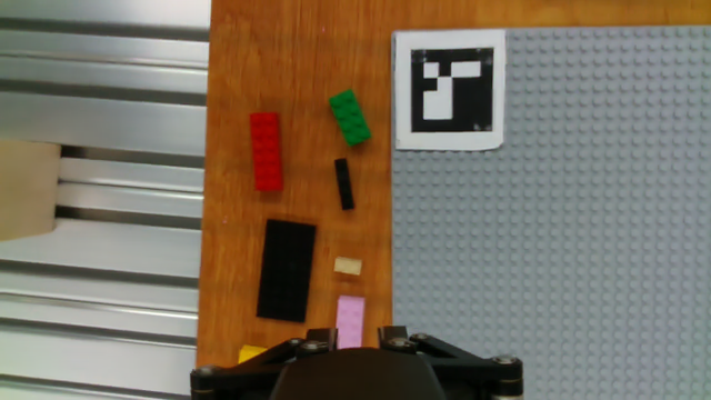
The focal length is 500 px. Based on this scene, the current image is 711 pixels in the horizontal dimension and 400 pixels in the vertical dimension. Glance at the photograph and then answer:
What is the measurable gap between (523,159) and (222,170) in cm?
19.0

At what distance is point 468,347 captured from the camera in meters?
0.322

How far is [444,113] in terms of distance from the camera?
31.0 cm

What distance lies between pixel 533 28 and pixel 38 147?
310 mm

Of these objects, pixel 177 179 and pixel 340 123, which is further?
pixel 177 179

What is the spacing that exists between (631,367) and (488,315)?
0.095m

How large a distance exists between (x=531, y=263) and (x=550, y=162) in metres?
0.064

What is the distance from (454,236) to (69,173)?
25.4 cm

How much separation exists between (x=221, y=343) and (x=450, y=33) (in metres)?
0.246

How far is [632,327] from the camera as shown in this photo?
315 mm

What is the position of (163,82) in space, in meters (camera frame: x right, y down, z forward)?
(-0.125, -0.079, 0.321)

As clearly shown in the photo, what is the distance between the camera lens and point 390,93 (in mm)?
312

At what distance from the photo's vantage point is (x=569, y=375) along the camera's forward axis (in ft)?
1.047

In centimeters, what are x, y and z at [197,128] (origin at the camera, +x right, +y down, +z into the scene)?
(-10.4, -5.1, 32.2)

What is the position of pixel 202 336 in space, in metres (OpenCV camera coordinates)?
(-0.104, 0.085, 0.333)

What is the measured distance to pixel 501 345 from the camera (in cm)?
31.9

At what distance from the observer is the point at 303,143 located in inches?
12.52

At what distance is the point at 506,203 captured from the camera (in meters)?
0.312

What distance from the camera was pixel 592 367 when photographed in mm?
318
